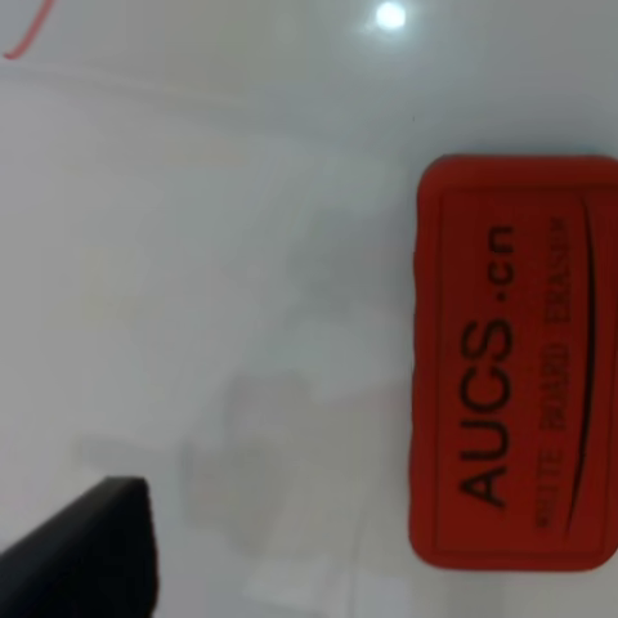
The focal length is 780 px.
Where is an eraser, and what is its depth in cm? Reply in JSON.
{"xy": [531, 250], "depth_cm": 19.9}
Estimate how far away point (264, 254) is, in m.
0.221
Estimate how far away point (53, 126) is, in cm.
21.3
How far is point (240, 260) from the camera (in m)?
0.221
